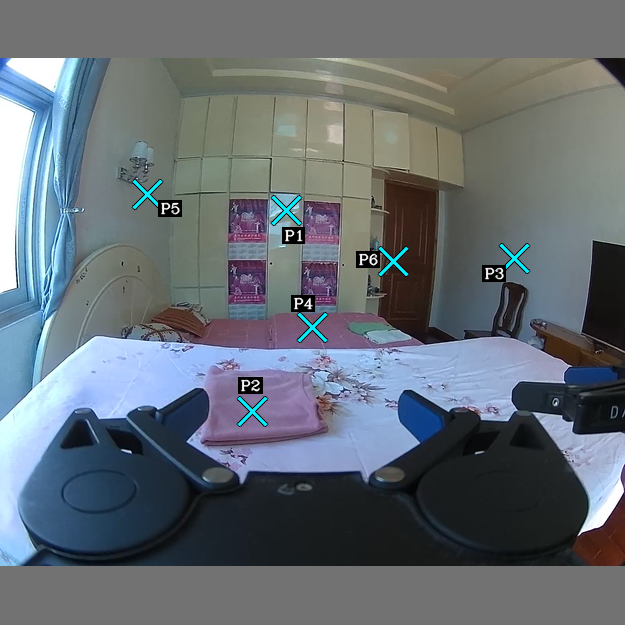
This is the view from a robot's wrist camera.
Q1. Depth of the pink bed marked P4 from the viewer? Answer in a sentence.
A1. Its depth is about 214 centimetres.

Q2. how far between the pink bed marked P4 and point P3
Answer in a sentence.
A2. It's about 216 centimetres.

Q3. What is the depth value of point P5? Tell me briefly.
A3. Depth: 188 centimetres.

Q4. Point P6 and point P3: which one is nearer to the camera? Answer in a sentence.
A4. I'd say point P3.

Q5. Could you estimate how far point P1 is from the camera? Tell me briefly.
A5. About 273 centimetres.

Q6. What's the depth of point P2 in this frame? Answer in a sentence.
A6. It's 58 centimetres away.

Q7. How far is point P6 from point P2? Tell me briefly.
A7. Roughly 334 centimetres in a straight line.

